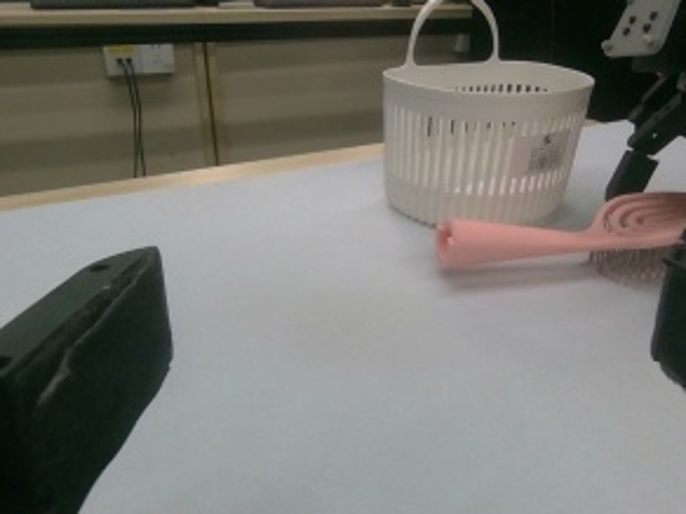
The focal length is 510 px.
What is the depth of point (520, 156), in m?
0.339
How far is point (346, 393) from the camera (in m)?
0.226
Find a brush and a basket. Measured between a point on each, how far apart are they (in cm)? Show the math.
Brush: pixel (565, 238), depth ≈ 30.6 cm
Basket: pixel (482, 139), depth ≈ 33.0 cm
Gap in the image plane ≈ 7.7 cm
Depth gap = 33.0 - 30.6 = 2.4 cm
Straight-line distance = √(gap in the image plane² + depth gap²) = √(7.7² + 2.4²) = 8.1 cm
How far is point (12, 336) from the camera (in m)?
0.063
